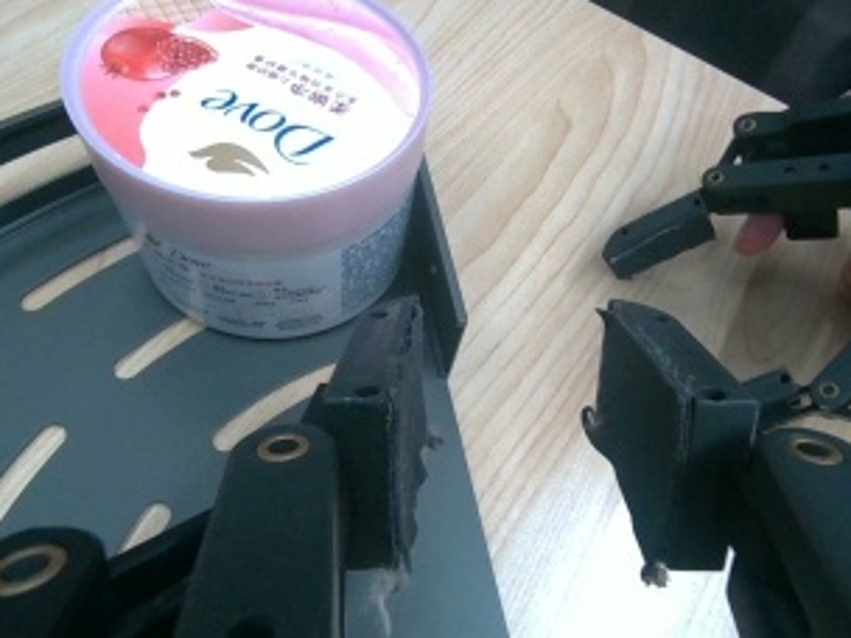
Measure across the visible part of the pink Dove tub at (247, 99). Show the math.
Physical size ≈ 8.3 cm
Edges: (93, 166), (418, 166)
Size in pixels = 418 - 93 = 325 px
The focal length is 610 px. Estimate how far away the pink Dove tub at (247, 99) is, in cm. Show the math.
Depth = focal length * physical size / size in pixels = 610 * 8.3 / 325 = 15.6 cm
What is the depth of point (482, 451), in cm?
19.7
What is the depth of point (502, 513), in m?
0.188
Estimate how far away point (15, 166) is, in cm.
20.8
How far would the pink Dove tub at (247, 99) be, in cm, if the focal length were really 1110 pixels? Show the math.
Depth = focal length * physical size / size in pixels = 1110 * 8.3 / 325 = 28.3 cm
